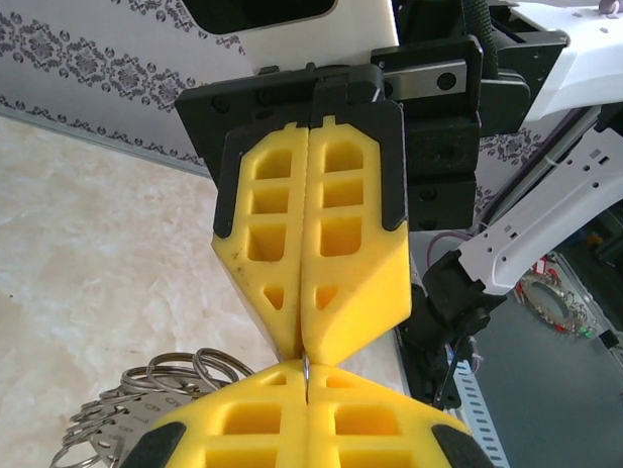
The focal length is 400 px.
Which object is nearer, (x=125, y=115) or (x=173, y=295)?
(x=173, y=295)

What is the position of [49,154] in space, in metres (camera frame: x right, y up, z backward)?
(-0.352, 0.107, -0.525)

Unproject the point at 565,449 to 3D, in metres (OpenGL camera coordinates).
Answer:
(0.346, -0.292, -0.537)

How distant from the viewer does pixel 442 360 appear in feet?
1.771

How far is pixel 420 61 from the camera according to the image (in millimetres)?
132

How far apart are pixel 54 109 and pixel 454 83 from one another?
27.28 inches

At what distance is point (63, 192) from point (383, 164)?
0.507m

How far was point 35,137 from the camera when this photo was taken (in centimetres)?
53.4

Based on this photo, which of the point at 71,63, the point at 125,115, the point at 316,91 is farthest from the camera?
the point at 125,115

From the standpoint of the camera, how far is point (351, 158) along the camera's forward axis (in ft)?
0.367

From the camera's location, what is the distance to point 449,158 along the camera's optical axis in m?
0.143

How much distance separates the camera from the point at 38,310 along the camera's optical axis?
0.377m

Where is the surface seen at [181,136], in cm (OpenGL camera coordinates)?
(-22.3, 16.6, -67.5)

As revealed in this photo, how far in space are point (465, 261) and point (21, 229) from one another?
50.6 centimetres

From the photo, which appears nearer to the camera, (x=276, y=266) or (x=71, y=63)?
(x=276, y=266)

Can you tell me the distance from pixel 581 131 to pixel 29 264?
845mm

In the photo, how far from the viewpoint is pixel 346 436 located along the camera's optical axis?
0.061 meters

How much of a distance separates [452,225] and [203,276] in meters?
0.385

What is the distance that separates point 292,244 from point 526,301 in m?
0.794

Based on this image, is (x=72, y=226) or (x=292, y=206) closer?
(x=292, y=206)

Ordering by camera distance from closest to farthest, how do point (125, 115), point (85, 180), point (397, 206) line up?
1. point (397, 206)
2. point (85, 180)
3. point (125, 115)

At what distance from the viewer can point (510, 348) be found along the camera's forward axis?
641mm

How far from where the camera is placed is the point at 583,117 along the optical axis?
2.284 feet
